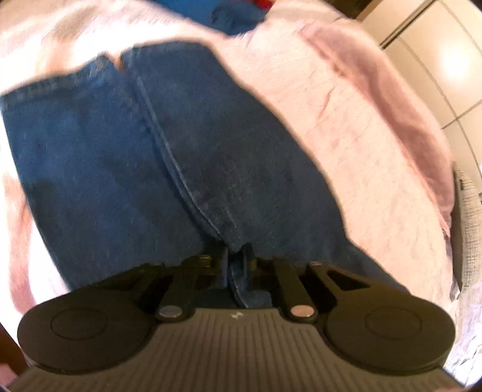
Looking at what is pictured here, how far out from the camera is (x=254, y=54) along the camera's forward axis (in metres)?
0.279

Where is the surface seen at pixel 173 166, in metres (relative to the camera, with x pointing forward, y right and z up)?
(0.172, -0.052, 0.025)

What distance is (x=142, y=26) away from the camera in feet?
0.710

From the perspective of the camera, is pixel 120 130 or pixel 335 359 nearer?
pixel 335 359

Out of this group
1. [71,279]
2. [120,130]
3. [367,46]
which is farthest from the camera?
[367,46]

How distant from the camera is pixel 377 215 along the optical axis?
0.942 ft

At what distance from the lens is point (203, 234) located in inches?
6.63

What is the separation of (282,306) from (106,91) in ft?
0.712

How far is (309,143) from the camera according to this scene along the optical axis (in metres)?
0.265

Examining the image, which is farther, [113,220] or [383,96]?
[383,96]

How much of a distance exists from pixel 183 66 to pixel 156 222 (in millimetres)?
169

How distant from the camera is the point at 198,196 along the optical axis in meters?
0.169

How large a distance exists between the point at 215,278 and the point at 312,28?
52.4cm

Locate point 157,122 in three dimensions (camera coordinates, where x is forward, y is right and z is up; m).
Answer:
(0.174, -0.070, 0.064)

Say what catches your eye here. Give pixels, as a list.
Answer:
- pink bed cover (355, 126)

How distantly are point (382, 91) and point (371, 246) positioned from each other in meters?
0.360

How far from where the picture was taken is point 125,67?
181mm

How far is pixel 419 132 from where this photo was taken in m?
0.393
